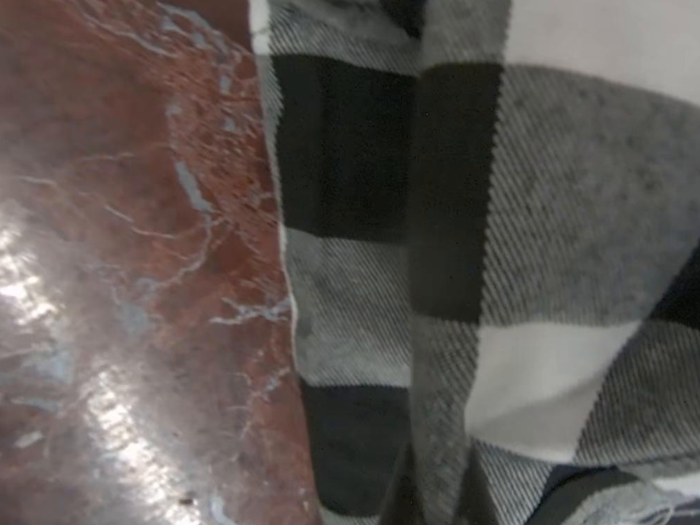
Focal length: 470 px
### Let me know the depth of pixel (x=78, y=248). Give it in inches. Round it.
5in.

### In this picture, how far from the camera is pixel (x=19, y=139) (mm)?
111mm.

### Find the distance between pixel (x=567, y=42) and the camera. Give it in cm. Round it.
7cm.

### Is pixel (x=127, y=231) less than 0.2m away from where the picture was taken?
Yep.

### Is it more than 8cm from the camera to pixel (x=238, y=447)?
Yep.

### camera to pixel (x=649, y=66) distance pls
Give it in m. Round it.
0.06m.

